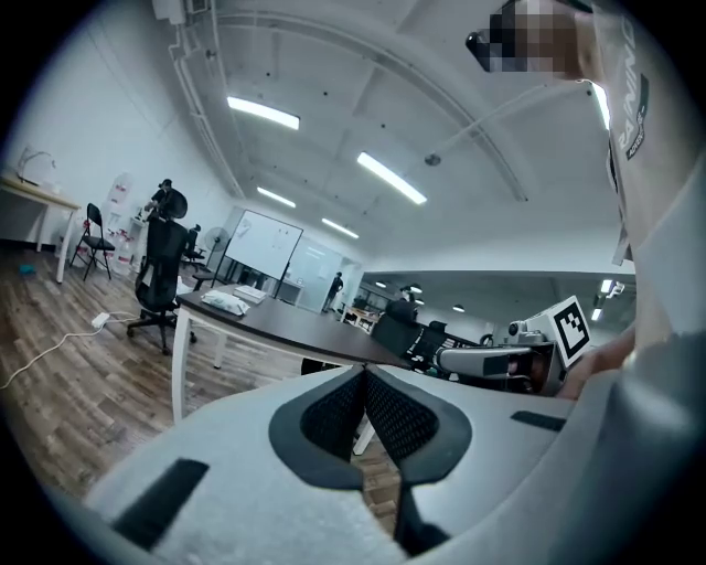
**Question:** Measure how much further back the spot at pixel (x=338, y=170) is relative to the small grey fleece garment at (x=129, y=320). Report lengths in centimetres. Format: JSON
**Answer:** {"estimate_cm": null}

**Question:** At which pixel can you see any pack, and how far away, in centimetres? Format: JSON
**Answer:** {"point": [226, 295], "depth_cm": 64}

